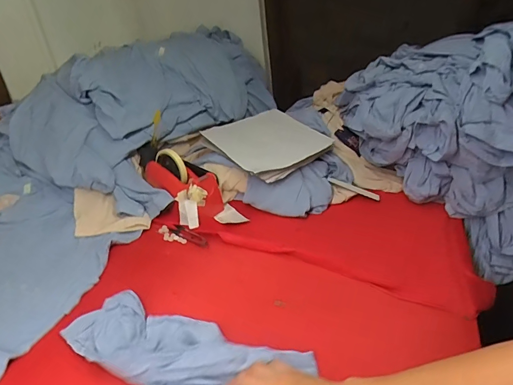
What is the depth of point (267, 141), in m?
0.889
